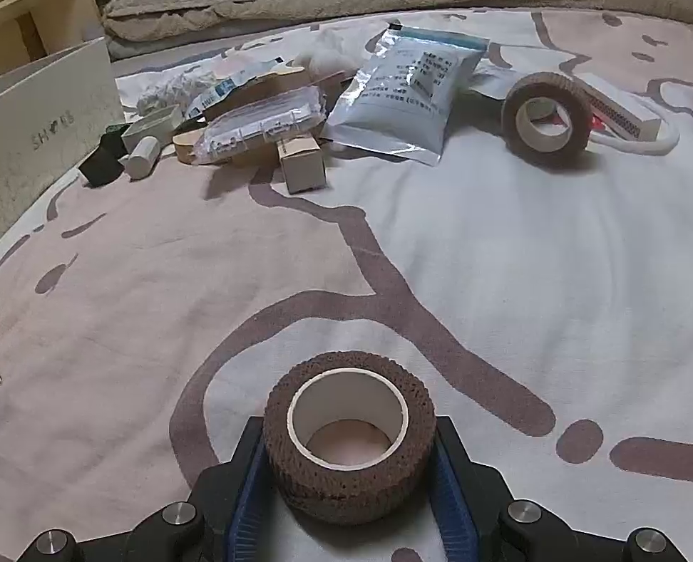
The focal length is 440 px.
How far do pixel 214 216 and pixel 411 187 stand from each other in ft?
0.316

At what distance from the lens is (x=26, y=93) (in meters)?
0.307

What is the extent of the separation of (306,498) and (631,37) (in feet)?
1.700

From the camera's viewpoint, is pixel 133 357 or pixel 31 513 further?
pixel 133 357

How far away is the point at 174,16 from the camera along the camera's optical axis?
0.814 m

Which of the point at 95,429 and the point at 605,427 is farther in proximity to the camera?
the point at 95,429

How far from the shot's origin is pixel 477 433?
105mm

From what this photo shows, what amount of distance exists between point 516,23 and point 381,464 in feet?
1.563

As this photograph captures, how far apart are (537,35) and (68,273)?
46.3 cm

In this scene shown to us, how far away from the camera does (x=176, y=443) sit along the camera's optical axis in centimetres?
11.7

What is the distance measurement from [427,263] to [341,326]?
1.61 inches

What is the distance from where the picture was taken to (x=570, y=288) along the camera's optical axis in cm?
13.6

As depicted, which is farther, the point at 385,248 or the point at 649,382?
the point at 385,248

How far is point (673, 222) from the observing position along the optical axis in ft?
0.493

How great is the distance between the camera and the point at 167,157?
0.312 metres

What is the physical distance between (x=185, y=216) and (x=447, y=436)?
181mm

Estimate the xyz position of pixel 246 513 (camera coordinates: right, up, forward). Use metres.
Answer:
(-0.020, -0.046, 0.077)

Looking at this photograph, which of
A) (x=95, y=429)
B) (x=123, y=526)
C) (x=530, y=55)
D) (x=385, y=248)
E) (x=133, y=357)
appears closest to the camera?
(x=123, y=526)

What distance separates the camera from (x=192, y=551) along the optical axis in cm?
6.3

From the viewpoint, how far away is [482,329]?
5.14 inches

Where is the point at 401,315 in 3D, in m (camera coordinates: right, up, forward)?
(0.018, -0.011, 0.141)

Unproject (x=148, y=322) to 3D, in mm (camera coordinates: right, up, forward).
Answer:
(-78, -15, 161)

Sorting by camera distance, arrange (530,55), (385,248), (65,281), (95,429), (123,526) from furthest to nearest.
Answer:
(530,55) > (65,281) > (385,248) > (95,429) > (123,526)
